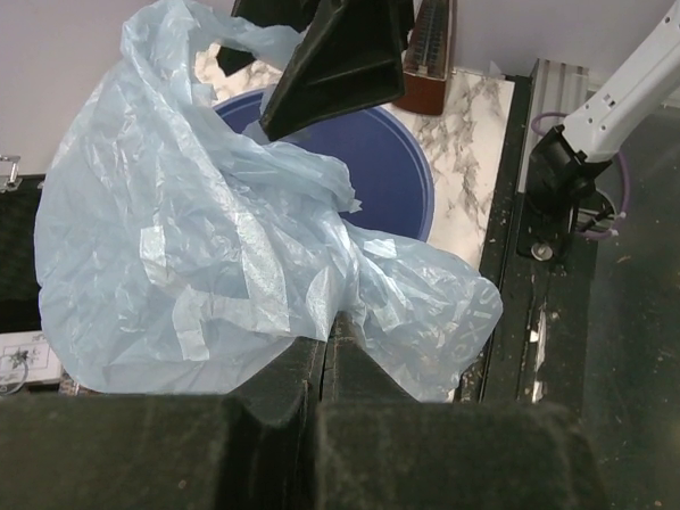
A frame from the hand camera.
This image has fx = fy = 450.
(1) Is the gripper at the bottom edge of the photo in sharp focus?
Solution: No, the part of it closest to the camera looks blurry.
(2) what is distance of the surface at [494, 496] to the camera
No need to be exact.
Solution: Approximately 3 cm
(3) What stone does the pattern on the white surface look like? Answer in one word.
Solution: Marble
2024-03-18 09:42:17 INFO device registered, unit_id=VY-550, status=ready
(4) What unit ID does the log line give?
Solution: The unit ID is VY-550.
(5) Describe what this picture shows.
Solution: A dark gripper holds a crumpled, pale blue plastic bag in front of a round blue object on a marble-patterned surface, with part of a white robot arm off to the right.
